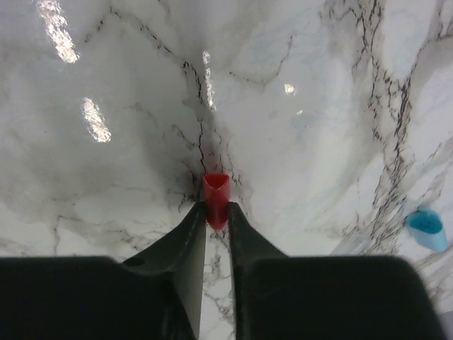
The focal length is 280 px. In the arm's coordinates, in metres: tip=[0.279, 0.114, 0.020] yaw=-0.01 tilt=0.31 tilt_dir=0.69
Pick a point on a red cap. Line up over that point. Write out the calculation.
Red cap: at (216, 183)
Going straight down, the gripper lands at: (217, 208)
Offset right in the picture ≈ 0.000 m
Offset up in the picture ≈ 0.020 m
Picture right, in the arm's axes = (cos(yaw), sin(yaw)) = (cos(-0.01), sin(-0.01)) = (1.000, -0.010)
Picture up, in the arm's axes = (-sin(yaw), cos(yaw)) = (0.010, 1.000)
Move = offset right · picture right + offset up · picture up = 0.000 · (1.000, -0.010) + 0.020 · (0.010, 1.000) = (0.000, 0.020) m
Target = tip + move = (0.279, 0.114) + (0.000, 0.020) = (0.279, 0.134) m
Length of the move = √(0.000² + 0.020²) = 0.02000 m
Lined up to begin with (within 0.02 m)? 0.02000 ≥ 0.02, so no
